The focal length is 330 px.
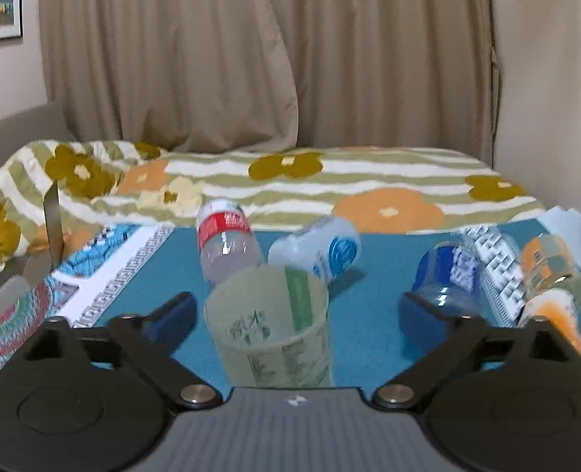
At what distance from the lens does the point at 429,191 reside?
0.929 meters

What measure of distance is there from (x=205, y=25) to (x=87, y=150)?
2.478 ft

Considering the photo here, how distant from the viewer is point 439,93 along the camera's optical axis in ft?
4.257

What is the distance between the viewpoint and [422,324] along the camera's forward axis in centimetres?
11.2

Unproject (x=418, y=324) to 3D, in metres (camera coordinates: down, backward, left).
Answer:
(0.033, -0.116, -0.048)

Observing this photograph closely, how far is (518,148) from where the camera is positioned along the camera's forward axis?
1057 mm

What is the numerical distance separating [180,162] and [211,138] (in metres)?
0.294

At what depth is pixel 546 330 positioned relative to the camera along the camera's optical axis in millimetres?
70

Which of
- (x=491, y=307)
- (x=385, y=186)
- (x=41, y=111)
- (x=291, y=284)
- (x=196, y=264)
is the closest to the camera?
(x=291, y=284)

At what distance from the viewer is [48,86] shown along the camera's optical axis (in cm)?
134.3

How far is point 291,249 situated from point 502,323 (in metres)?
0.208

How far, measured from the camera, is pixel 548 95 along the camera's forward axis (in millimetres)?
801

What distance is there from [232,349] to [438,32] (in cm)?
151.6

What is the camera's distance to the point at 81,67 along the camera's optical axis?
51.76 inches

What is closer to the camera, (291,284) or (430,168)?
(291,284)

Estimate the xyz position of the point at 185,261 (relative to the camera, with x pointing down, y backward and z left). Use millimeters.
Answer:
(32, -392, 126)

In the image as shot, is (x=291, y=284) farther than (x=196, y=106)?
No

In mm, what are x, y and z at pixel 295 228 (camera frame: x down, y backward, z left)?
(-18, -824, -13)

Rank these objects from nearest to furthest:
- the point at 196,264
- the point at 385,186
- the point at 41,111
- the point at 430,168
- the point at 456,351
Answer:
the point at 456,351 < the point at 196,264 < the point at 385,186 < the point at 430,168 < the point at 41,111

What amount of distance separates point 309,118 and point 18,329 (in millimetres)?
1348

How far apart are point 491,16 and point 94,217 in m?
1.736

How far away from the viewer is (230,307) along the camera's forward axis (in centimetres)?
17.5

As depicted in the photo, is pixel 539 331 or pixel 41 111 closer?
pixel 539 331
